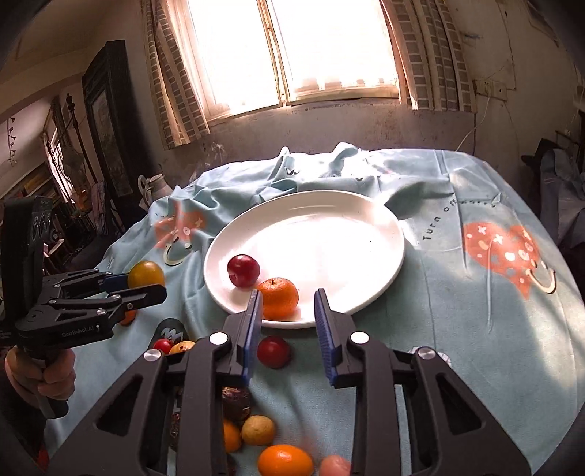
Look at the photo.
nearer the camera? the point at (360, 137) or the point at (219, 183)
The point at (219, 183).
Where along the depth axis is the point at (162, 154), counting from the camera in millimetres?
1345 mm.
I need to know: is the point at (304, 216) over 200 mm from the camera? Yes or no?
Yes.
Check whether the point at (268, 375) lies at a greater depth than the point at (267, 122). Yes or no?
No.
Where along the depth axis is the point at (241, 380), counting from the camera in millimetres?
61 mm.
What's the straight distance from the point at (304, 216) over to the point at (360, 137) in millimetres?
792 mm.
